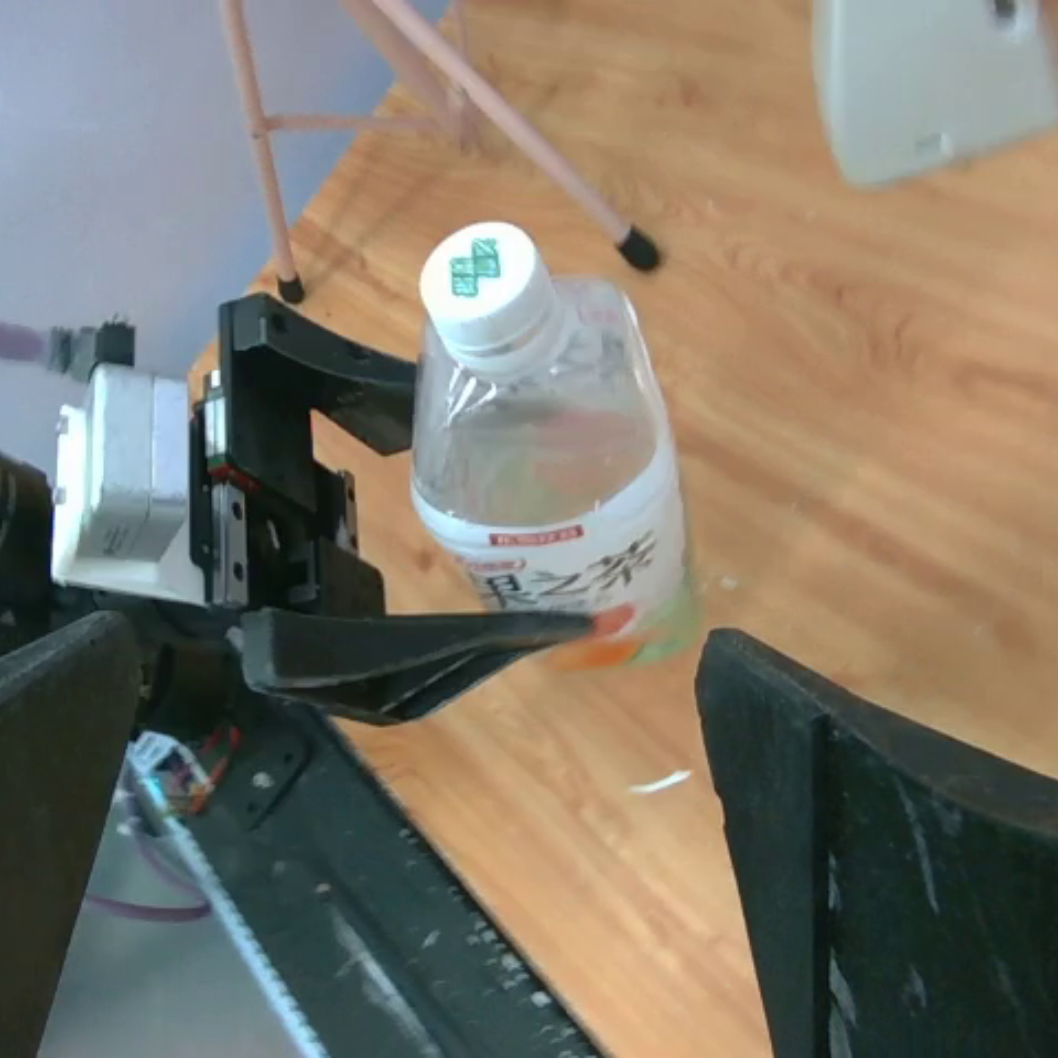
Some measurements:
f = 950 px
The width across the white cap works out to twenty-nine millimetres.
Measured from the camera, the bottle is two hundred forty-seven millimetres away.
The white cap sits two hundred fourteen millimetres from the camera.
